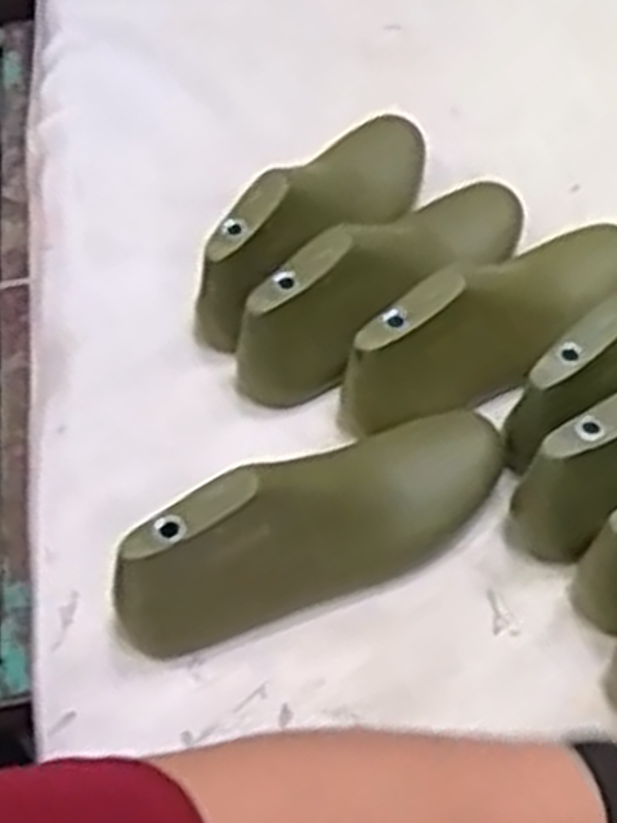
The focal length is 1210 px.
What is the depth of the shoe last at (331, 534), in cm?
67.3
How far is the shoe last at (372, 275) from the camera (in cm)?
81.3
